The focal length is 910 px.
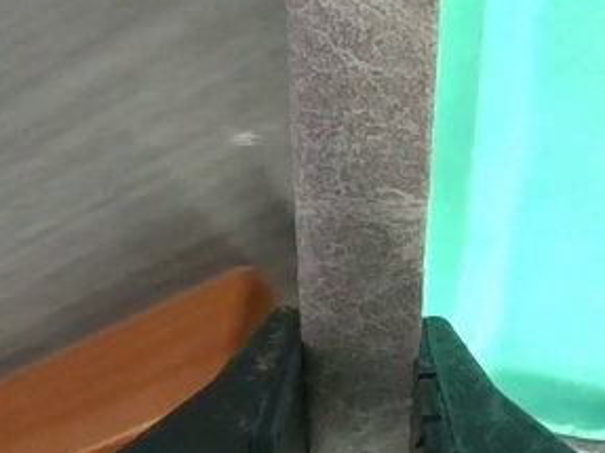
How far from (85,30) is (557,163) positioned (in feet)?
0.348

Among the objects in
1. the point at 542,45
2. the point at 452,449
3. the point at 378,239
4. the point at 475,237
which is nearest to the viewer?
the point at 452,449

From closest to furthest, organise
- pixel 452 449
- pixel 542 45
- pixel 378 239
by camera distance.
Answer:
pixel 452 449, pixel 378 239, pixel 542 45

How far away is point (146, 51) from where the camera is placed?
8.09 inches

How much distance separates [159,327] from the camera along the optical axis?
0.234 meters

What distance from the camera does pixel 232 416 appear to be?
0.096 m

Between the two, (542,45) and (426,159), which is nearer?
(426,159)

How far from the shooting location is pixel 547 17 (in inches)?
6.32

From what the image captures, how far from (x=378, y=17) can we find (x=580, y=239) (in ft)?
0.350

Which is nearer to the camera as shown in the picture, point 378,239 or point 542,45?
point 378,239

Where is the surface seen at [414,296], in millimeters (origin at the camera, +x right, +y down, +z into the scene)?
(14, 9, 113)

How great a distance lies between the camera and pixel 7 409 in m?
0.245

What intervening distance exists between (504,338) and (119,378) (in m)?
0.093

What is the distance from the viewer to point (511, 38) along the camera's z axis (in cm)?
16.4

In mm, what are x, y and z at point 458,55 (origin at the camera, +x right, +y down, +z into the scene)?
(29, -31, 165)

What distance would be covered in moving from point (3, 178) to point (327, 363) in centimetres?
13.2

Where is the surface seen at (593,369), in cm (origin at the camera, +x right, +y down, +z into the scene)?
(6.6, 3.3, 20.3)

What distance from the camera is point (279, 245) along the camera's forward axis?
232mm

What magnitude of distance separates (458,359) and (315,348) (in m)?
0.019

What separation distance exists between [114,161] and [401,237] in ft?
0.419

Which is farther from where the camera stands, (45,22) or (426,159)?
(45,22)

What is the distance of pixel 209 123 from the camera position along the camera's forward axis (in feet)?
0.703

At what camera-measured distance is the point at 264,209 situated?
8.92 inches
